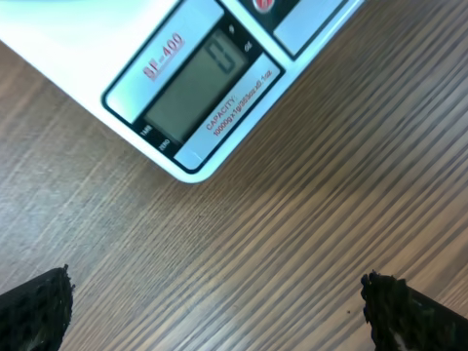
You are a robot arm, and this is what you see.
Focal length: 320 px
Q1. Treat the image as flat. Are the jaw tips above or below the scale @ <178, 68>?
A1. Below

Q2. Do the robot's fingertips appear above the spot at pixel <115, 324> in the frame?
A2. Yes

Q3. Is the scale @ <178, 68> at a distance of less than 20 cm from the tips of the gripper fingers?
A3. Yes

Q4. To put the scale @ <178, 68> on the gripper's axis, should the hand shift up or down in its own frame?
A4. Up

